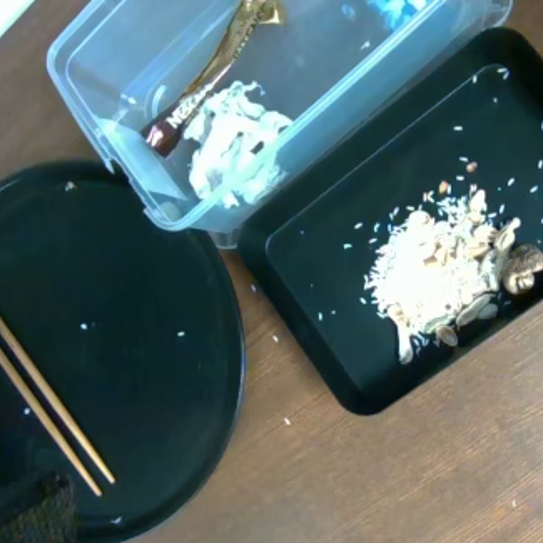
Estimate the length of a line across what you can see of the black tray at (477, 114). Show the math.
Physical size ≈ 19.5 cm
Opposite edges: (372, 119), (512, 319)
Size in the image = sqrt((512 - 372)^2 + (319 - 119)^2) = 244 px
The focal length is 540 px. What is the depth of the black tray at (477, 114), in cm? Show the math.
Depth = focal length * physical size / size in the image = 540 * 19.5 / 244 = 43.2 cm
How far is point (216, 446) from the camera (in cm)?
47.8
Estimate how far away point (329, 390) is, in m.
0.422
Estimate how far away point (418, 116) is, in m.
0.445
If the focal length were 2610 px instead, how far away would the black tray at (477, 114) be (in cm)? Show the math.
Depth = focal length * physical size / size in the image = 2610 * 19.5 / 244 = 208.6 cm
